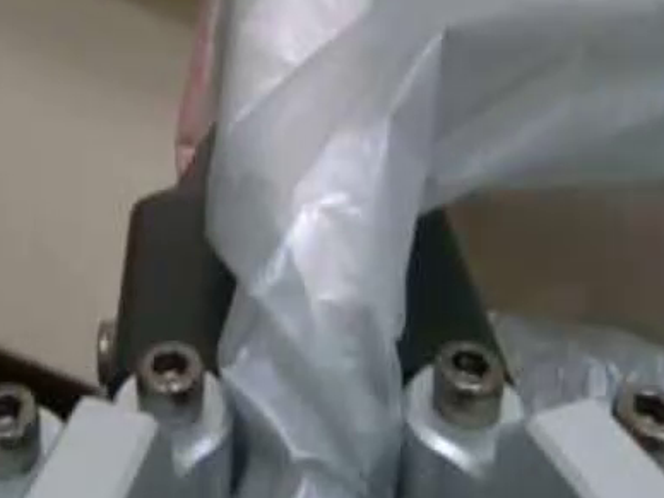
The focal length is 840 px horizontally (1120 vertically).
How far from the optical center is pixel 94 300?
34.7 cm

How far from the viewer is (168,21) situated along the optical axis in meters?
0.309

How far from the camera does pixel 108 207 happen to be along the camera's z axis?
333 mm

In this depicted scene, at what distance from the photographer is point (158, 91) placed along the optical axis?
318mm

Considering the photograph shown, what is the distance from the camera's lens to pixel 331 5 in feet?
0.383

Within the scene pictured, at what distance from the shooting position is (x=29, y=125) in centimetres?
31.7

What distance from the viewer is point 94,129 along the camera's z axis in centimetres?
32.1

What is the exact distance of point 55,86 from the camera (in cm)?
31.3

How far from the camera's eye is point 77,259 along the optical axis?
33.9 centimetres
